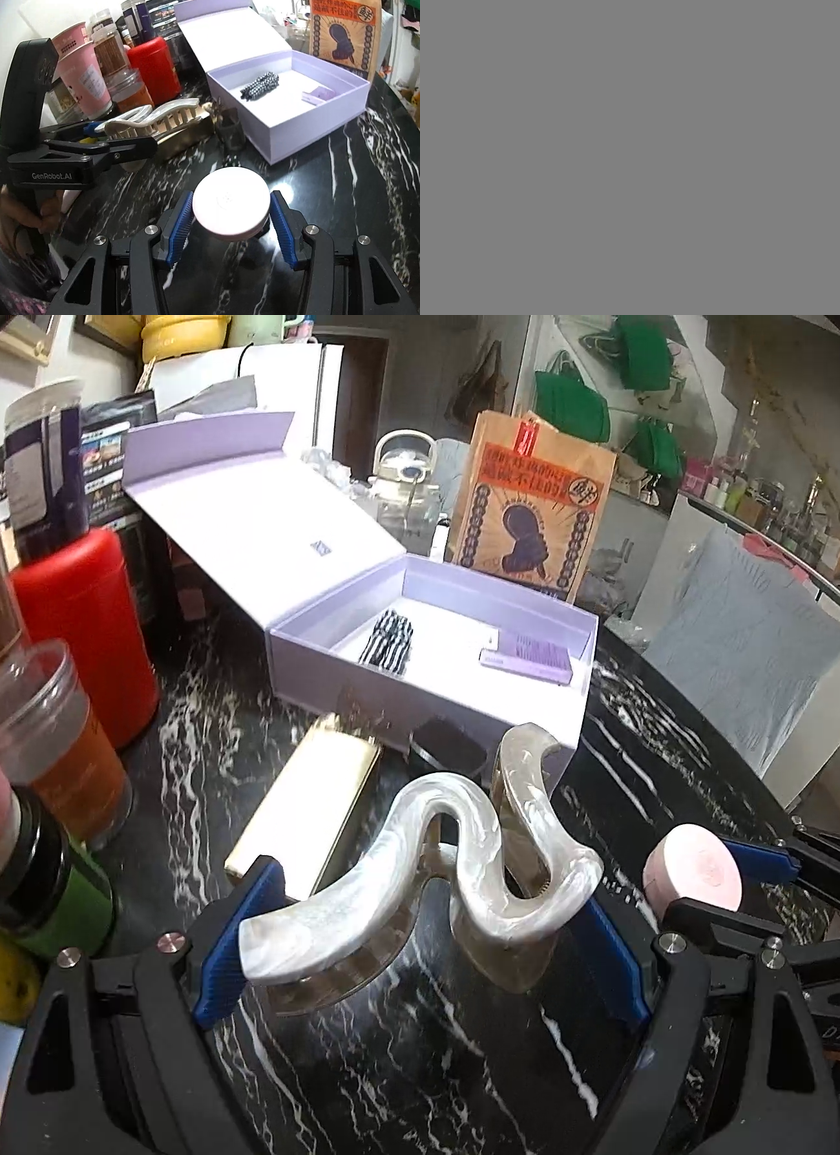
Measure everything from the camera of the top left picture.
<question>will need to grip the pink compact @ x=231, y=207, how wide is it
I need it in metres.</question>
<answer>0.048 m.</answer>
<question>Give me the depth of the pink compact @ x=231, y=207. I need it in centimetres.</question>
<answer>10.5 cm.</answer>
